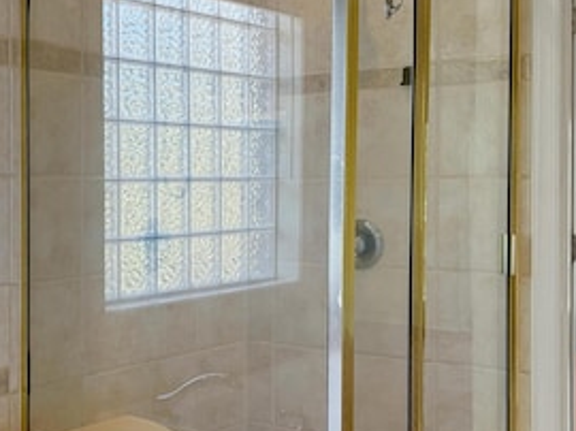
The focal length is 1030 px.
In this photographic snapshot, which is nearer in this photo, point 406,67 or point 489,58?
point 406,67

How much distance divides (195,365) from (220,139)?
2.03 feet

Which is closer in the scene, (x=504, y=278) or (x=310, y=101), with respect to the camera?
(x=310, y=101)

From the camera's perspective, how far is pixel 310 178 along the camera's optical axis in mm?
2537

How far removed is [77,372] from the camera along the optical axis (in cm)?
270

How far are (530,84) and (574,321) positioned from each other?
72 cm

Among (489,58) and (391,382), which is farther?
(489,58)

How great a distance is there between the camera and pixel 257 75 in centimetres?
276

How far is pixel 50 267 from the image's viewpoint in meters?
2.68

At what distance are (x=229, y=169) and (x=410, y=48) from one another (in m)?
0.55

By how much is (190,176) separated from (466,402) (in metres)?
1.02

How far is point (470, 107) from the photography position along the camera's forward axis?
299 centimetres

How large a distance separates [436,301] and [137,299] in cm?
80

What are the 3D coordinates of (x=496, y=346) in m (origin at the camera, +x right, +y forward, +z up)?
(0.62, 3.16, -0.40)

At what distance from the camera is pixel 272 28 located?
2.73 meters

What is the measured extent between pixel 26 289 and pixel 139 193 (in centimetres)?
40

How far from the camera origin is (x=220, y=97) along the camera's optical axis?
2.81 meters

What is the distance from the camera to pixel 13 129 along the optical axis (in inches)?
103

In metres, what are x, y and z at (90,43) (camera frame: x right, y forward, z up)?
(-0.52, 2.75, 0.46)

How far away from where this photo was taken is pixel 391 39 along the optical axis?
2.56m

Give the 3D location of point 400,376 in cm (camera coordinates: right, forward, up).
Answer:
(28, 258, -40)
